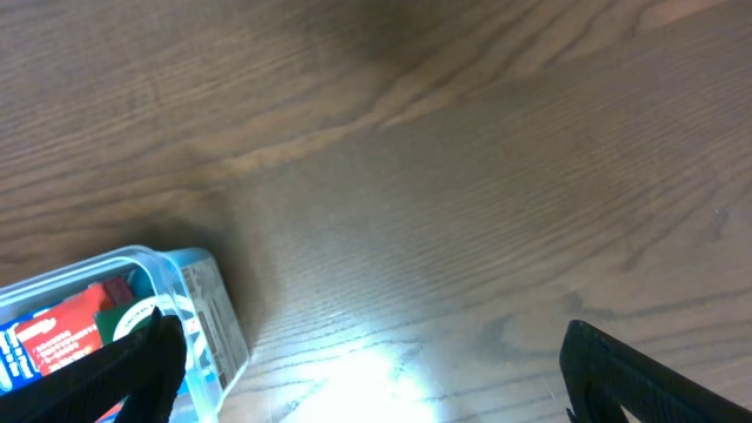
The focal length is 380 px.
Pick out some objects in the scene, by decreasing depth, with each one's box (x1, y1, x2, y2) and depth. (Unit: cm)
- red packet: [15, 283, 113, 376], 26.1 cm
- clear plastic container: [0, 246, 248, 423], 25.7 cm
- green packet: [94, 296, 155, 344], 24.8 cm

